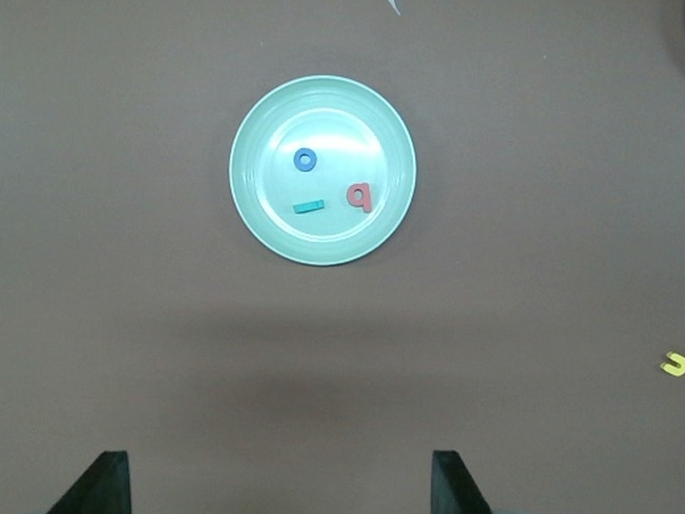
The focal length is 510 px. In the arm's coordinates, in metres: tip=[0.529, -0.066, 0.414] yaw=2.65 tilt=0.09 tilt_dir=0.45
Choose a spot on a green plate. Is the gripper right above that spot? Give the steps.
Green plate: at (324, 143)
Spot straight below the gripper: (324, 265)
Offset right in the picture ≈ 0.002 m
Offset up in the picture ≈ 0.134 m
Picture right, in the arm's axes = (cos(yaw), sin(yaw)) = (cos(2.65), sin(2.65)) = (-0.882, 0.472)
Picture up, in the arm's axes = (-sin(yaw), cos(yaw)) = (-0.472, -0.882)
Move = offset right × picture right + offset up × picture up = 0.002 × (-0.882, 0.472) + 0.134 × (-0.472, -0.882) = (-0.065, -0.117) m
New position = tip + move = (0.529, -0.066) + (-0.065, -0.117) = (0.464, -0.183) m
Distance to move = √((-0.065)² + (-0.117)²) = 0.134 m
Lined up (within 0.02 m)? 0.134 ≥ 0.02, so no
